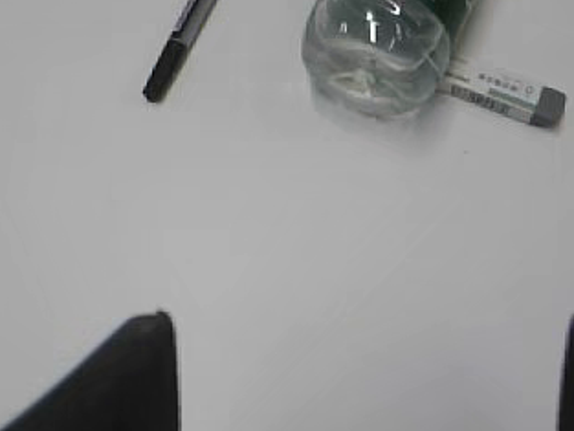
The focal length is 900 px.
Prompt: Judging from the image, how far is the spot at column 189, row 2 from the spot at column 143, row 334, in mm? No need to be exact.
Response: 306 millimeters.

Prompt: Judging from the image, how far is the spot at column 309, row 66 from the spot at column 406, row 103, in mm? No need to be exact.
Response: 42 millimeters.

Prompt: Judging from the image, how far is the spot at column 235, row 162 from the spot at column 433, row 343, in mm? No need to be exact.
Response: 108 millimeters.

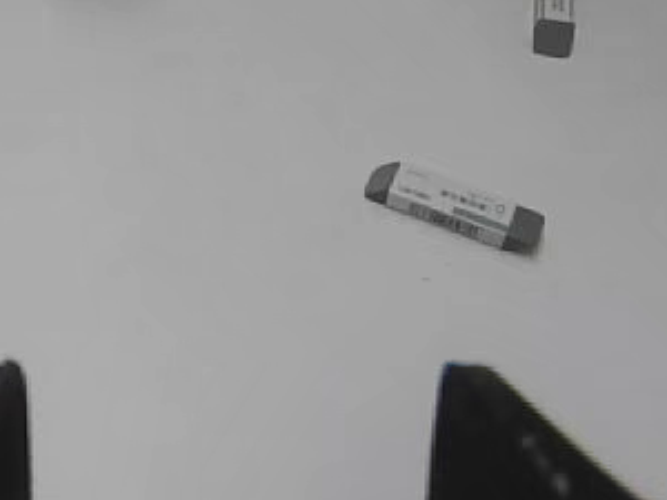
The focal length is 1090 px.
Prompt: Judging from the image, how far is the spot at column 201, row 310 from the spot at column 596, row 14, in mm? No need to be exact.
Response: 223 millimeters.

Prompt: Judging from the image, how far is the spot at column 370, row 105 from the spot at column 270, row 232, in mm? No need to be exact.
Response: 75 millimeters.

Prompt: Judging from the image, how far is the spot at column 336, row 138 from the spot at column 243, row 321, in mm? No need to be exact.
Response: 90 millimeters.

